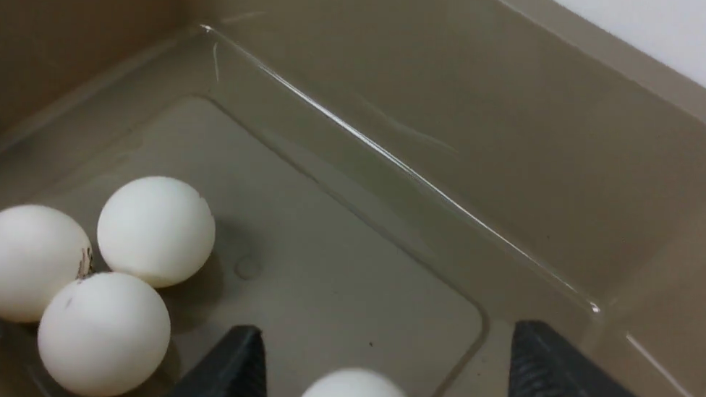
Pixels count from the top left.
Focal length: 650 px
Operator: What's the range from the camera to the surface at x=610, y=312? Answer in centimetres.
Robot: It's about 25.2cm away.
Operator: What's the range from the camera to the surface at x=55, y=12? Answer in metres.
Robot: The camera is 0.270m from the surface at x=55, y=12.
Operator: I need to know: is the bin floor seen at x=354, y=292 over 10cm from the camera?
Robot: yes
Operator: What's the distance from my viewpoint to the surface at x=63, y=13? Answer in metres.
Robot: Estimated at 0.273m.
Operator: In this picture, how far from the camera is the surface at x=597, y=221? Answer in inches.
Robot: The surface at x=597, y=221 sits about 9.7in away.
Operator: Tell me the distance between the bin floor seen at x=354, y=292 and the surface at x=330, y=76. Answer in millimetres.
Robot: That's roughly 102mm.
